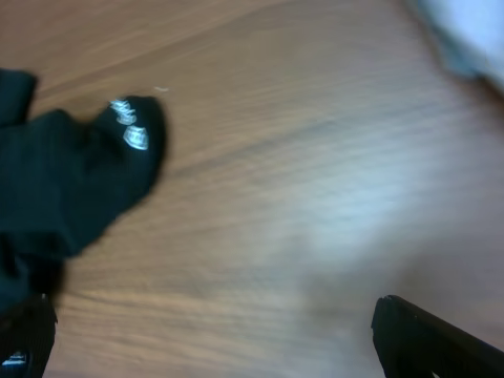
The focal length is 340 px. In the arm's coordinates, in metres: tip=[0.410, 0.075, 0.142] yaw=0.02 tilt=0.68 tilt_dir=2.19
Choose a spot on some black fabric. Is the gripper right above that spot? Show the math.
Black fabric: at (7, 188)
Spot straight below the gripper: (305, 263)
Offset right in the picture ~ -0.281 m
Offset up in the picture ~ 0.060 m
Picture right, in the arm's axes = (cos(yaw), sin(yaw)) = (cos(0.02), sin(0.02)) = (1.000, 0.020)
Picture up, in the arm's axes = (-sin(yaw), cos(yaw)) = (-0.020, 1.000)
Move = offset right * picture right + offset up * picture up = -0.281 * (1.000, 0.020) + 0.060 * (-0.020, 1.000) = (-0.282, 0.054) m
Target = tip + move = (0.410, 0.075) + (-0.282, 0.054) = (0.128, 0.129) m
Distance to move = sqrt((-0.282)**2 + 0.054**2) = 0.287 m
Lined up (within 0.02 m)? 0.287 >= 0.02, so no
